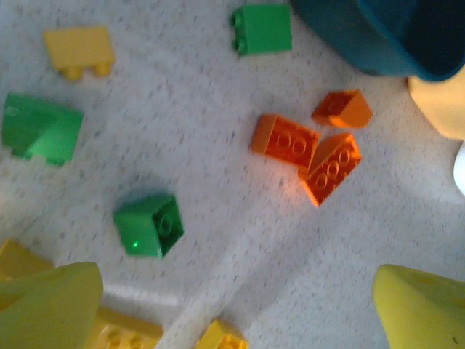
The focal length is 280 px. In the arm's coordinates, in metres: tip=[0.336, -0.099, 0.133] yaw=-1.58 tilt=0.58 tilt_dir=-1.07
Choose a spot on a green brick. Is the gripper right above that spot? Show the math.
Green brick: pixel (148, 225)
Where the gripper would land: (155, 197)
Offset right in the picture ≈ -0.009 m
Offset up in the picture ≈ -0.012 m
Picture right, in the arm's axes = (cos(yaw), sin(yaw)) = (cos(-1.58), sin(-1.58)) = (-0.009, -1.000)
Picture up, in the arm's axes = (-sin(yaw), cos(yaw)) = (1.000, -0.009)
Move = offset right · picture right + offset up · picture up = -0.009 · (-0.009, -1.000) + (-0.012) · (1.000, -0.009) = (-0.012, 0.009) m
New position = tip + move = (0.336, -0.099) + (-0.012, 0.009) = (0.324, -0.090) m
Distance to move = √((-0.012)² + 0.009²) = 0.015 m
Lined up (within 0.02 m)? 0.015 < 0.02, so yes
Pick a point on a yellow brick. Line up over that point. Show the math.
Yellow brick: pixel (78, 49)
Where the gripper would land: (155, 197)
Offset right in the picture ≈ -0.037 m
Offset up in the picture ≈ 0.088 m
Picture right, in the arm's axes = (cos(yaw), sin(yaw)) = (cos(-1.58), sin(-1.58)) = (-0.009, -1.000)
Picture up, in the arm's axes = (-sin(yaw), cos(yaw)) = (1.000, -0.009)
Move = offset right · picture right + offset up · picture up = -0.037 · (-0.009, -1.000) + 0.088 · (1.000, -0.009) = (0.088, 0.036) m
New position = tip + move = (0.336, -0.099) + (0.088, 0.036) = (0.424, -0.063) m
Distance to move = √(0.088² + 0.036²) = 0.095 m
Lined up before moving (within 0.02 m)? 0.095 ≥ 0.02, so no
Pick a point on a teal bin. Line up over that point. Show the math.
Teal bin: pixel (378, 33)
Where the gripper would land: (155, 197)
Offset right in the picture ≈ 0.133 m
Offset up in the picture ≈ 0.104 m
Picture right, in the arm's axes = (cos(yaw), sin(yaw)) = (cos(-1.58), sin(-1.58)) = (-0.009, -1.000)
Picture up, in the arm's axes = (-sin(yaw), cos(yaw)) = (1.000, -0.009)
Move = offset right · picture right + offset up · picture up = 0.133 · (-0.009, -1.000) + 0.104 · (1.000, -0.009) = (0.103, -0.134) m
New position = tip + move = (0.336, -0.099) + (0.103, -0.134) = (0.439, -0.233) m
Distance to move = √(0.103² + (-0.134)²) = 0.169 m
Lined up before moving (within 0.02 m)? 0.169 ≥ 0.02, so no
